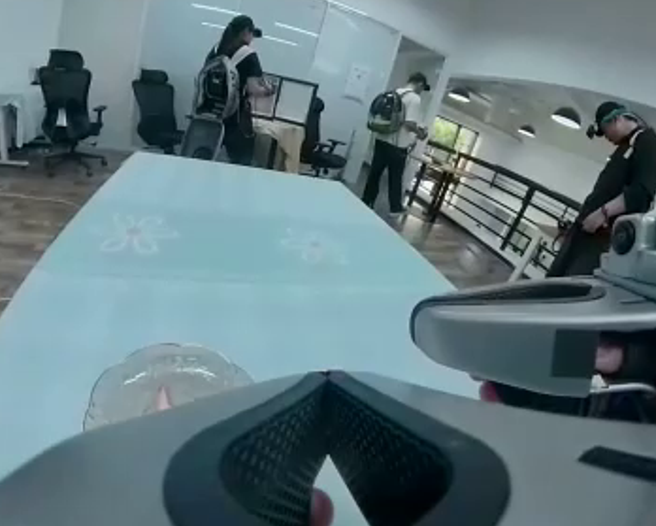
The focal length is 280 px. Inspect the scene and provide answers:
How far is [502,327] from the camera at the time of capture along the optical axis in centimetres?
10.0

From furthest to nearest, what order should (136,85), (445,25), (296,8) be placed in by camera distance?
(445,25) > (296,8) > (136,85)

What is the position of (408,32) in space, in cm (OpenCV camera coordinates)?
(120.7, -335.0, 336.1)

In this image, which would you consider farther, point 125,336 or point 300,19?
point 300,19

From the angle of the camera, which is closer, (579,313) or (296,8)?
(579,313)

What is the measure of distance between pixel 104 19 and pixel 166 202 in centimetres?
375.8

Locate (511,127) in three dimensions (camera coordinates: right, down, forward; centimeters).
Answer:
(290.4, -208.1, 375.1)

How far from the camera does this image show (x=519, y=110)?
11.784 feet

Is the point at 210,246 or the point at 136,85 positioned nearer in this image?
the point at 210,246

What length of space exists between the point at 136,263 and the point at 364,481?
453mm

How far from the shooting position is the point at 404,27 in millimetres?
3297

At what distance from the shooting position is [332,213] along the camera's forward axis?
0.799 meters

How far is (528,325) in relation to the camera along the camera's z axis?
9.4 cm

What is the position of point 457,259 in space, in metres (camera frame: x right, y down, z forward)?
(1.360, -0.028, 2.871)

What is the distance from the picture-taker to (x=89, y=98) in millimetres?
2479

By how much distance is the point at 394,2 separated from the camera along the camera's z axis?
3048 millimetres

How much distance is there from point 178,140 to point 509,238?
13.419 feet

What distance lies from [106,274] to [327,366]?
1.136 feet

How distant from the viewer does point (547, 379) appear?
0.303 feet

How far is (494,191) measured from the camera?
11.992 ft

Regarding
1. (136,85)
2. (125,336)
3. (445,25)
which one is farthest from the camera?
(445,25)

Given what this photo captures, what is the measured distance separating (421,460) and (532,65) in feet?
14.566

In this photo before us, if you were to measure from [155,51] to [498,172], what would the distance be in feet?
15.373
